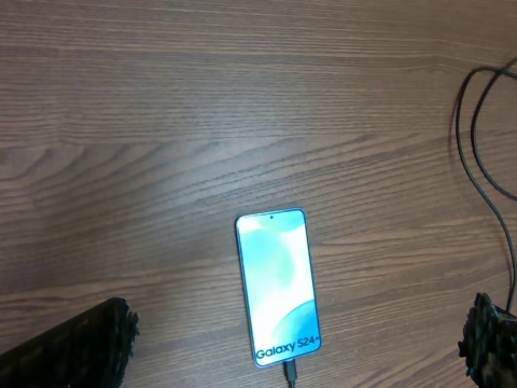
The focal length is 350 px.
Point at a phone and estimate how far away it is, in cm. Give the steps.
Position in the image: (273, 232)
Opposite edges: (269, 213), (289, 359)
Size in pixels = sqrt((289 - 269)^2 + (359 - 213)^2) = 147 px
True size ≈ 15.7 cm
Distance from the camera = focal length * true size / size in pixels = 350 * 15.7 / 147 = 37.4 cm
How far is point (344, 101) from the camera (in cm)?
41.4
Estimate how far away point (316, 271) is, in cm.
39.4
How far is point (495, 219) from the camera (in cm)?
49.4
